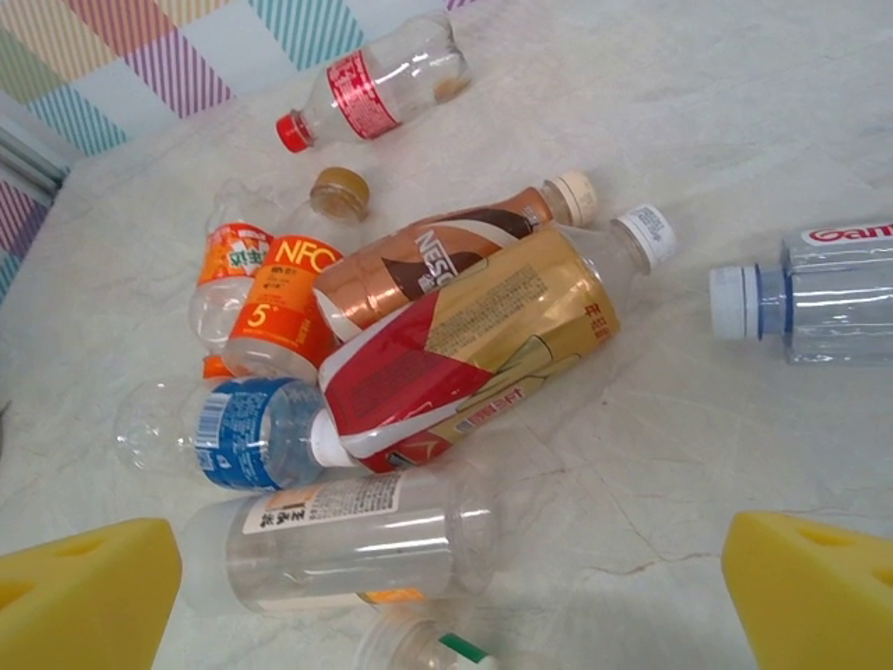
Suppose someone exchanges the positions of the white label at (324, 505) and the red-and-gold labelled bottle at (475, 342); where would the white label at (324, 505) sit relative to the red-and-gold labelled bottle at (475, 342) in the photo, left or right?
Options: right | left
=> right
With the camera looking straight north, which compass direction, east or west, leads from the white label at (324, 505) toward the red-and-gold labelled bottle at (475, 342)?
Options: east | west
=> east
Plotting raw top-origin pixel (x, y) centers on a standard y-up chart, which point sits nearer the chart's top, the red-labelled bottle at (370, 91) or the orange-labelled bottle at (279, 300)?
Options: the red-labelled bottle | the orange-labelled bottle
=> the orange-labelled bottle
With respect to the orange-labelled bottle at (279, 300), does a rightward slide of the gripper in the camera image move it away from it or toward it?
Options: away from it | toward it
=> away from it
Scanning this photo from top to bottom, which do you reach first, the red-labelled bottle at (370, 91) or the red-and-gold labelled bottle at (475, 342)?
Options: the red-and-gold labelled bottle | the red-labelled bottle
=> the red-labelled bottle
